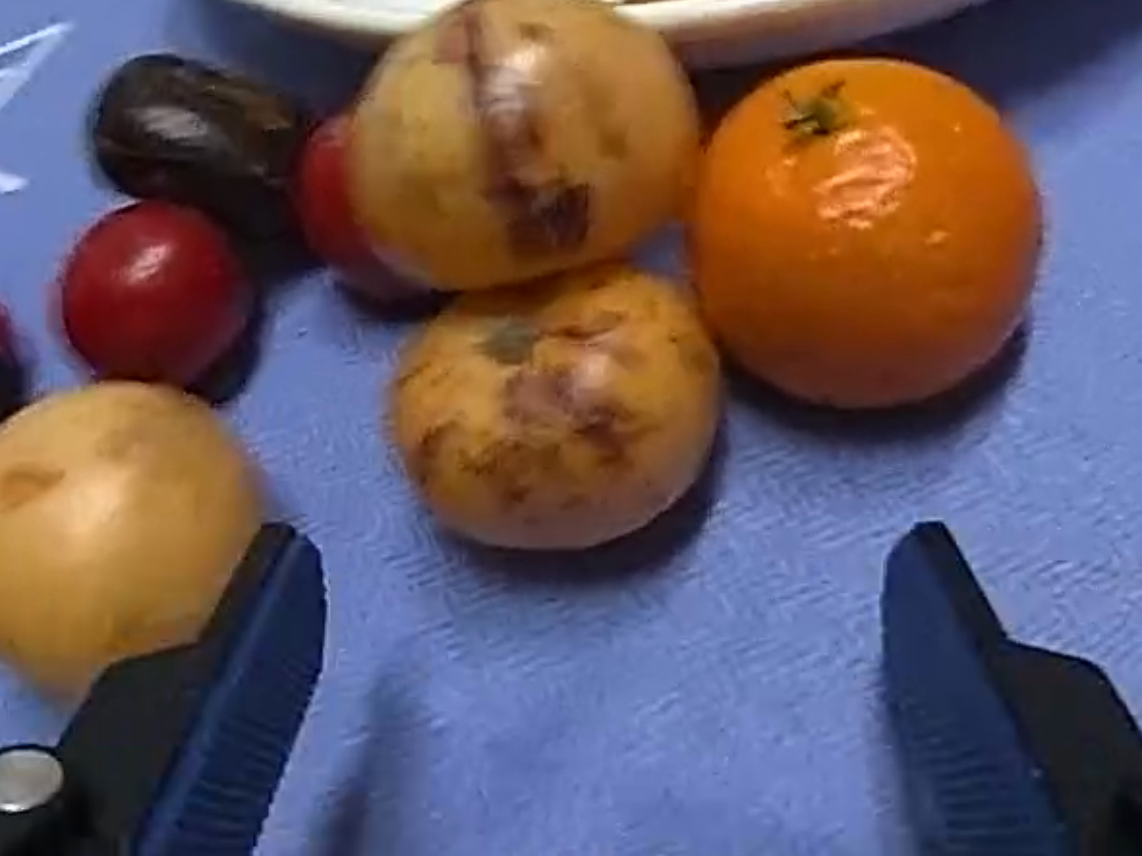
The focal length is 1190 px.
- Edge to edge, how wide is the orange near (864, 232), in centimetres?
= 4.4
- Any idea how far the striped yellow fruit near (555, 406) is from the orange near (864, 232), in centimetres?
= 4.0
- From this photo, how wide is the striped yellow fruit near (555, 406), in centimetres?
= 3.9
- Find the depth of the striped yellow fruit near (555, 406). Give it in centimetres.
= 13.2
